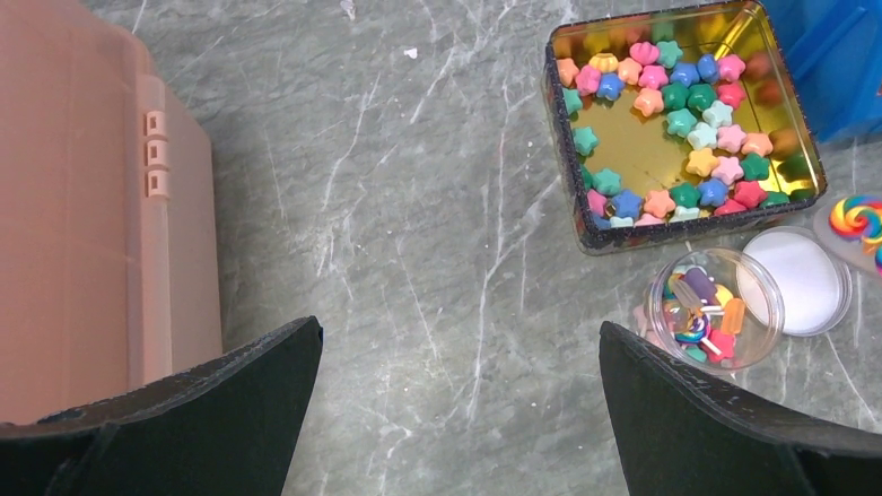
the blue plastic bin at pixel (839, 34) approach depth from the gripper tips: 26 cm
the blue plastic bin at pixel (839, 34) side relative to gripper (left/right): right
